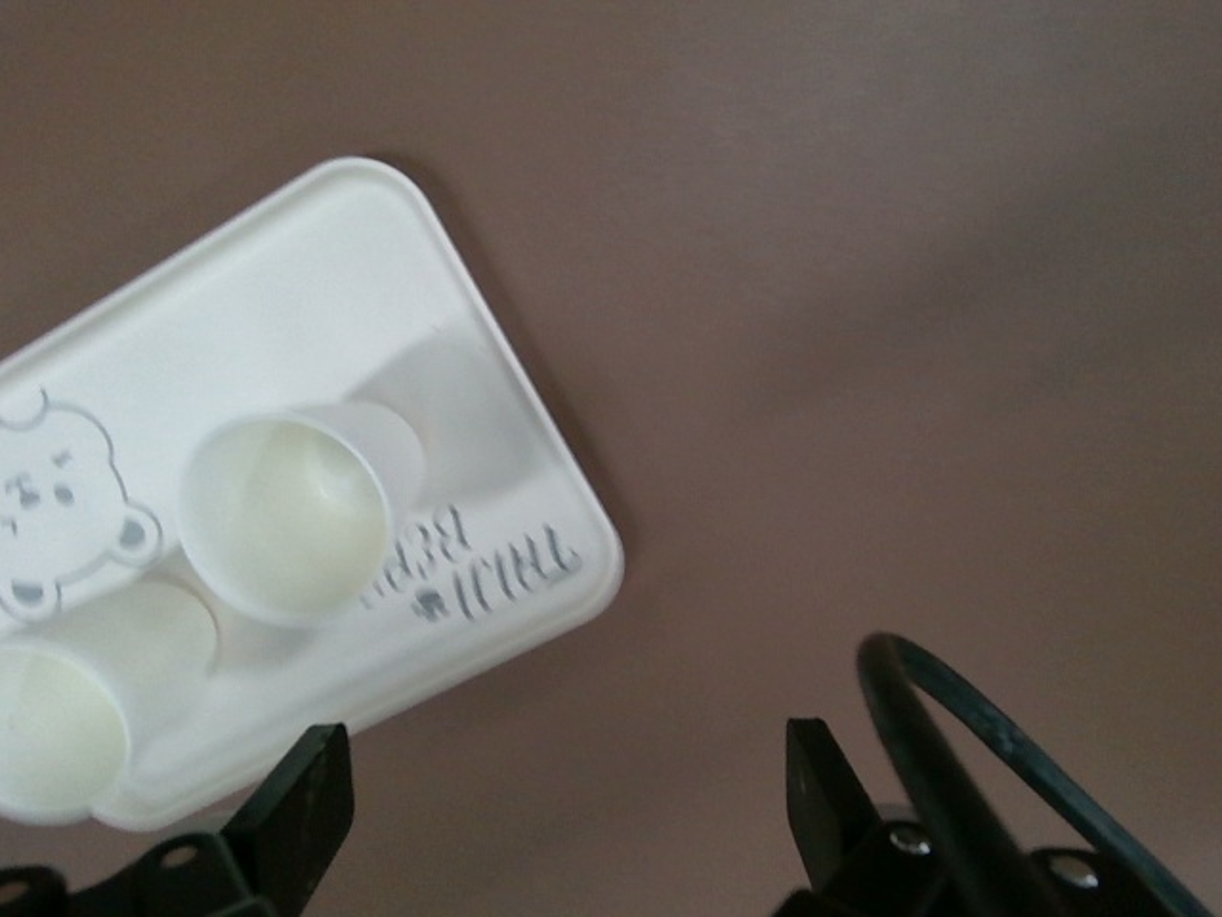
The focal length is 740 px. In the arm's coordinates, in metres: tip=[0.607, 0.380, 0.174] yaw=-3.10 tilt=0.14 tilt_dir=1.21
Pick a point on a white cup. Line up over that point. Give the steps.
White cup: at (96, 677)
Where the gripper would land: (608, 498)
Gap right in the picture ≈ -0.183 m
Gap up in the picture ≈ -0.041 m
Picture right, in the arm's axes = (cos(yaw), sin(yaw)) = (cos(-3.10), sin(-3.10)) = (-0.999, -0.042)
Picture up, in the arm's axes = (-sin(yaw), cos(yaw)) = (0.042, -0.999)
Move = gap right * picture right + gap up * picture up = -0.183 * (-0.999, -0.042) + (-0.041) * (0.042, -0.999) = (0.181, 0.049) m
Target = tip + move = (0.607, 0.380) + (0.181, 0.049) = (0.788, 0.429) m
Distance to move = sqrt(0.181^2 + 0.049^2) = 0.188 m
Lined up already (within 0.02 m)? 0.188 >= 0.02, so no
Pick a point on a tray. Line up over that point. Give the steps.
Tray: at (333, 295)
Where the gripper would land: (608, 498)
Gap right in the picture ≈ -0.115 m
Gap up in the picture ≈ 0.092 m
Picture right, in the arm's axes = (cos(yaw), sin(yaw)) = (cos(-3.10), sin(-3.10)) = (-0.999, -0.042)
Picture up, in the arm's axes = (-sin(yaw), cos(yaw)) = (0.042, -0.999)
Move = gap right * picture right + gap up * picture up = -0.115 * (-0.999, -0.042) + 0.092 * (0.042, -0.999) = (0.119, -0.087) m
Target = tip + move = (0.607, 0.380) + (0.119, -0.087) = (0.726, 0.293) m
Distance to move = sqrt(0.119^2 + (-0.087)^2) = 0.147 m
Lined up already (within 0.02 m)? 0.147 >= 0.02, so no
